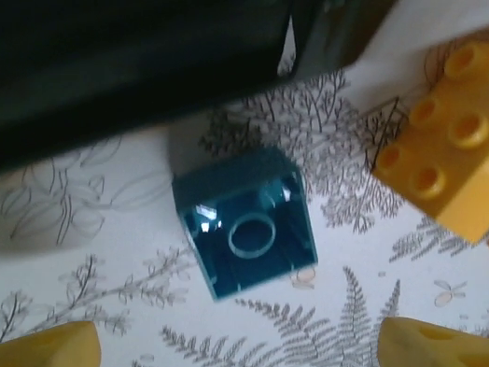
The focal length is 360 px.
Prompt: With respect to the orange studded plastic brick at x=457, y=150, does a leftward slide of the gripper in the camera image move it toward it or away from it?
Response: Away from it

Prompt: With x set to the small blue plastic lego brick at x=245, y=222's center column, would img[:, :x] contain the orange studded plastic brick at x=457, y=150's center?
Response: No

